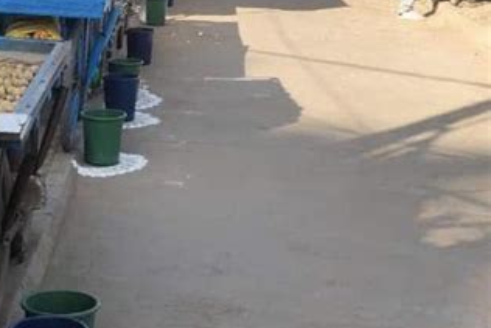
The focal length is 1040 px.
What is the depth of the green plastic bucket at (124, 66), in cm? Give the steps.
Endpoints: (108, 63), (141, 68)
Actual span ≈ 27.1 cm
Apparent span = √((141 - 108)² + (68 - 63)²) = 33 px
Distance from the camera = focal length · actual span / apparent span = 1040 · 27.1 / 33 = 854.1 cm
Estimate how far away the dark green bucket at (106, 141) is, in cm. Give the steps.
Endpoints: (102, 108), (102, 167)
Actual span ≈ 39.7 cm
Apparent span = 167 - 108 = 59 px
Distance from the camera = focal length · actual span / apparent span = 1040 · 39.7 / 59 = 699.8 cm
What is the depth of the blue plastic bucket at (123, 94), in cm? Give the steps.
Endpoints: (125, 73), (126, 122)
Actual span ≈ 37.6 cm
Apparent span = √((126 - 125)² + (122 - 73)²) = 49 px
Distance from the camera = focal length · actual span / apparent span = 1040 · 37.6 / 49 = 798.0 cm
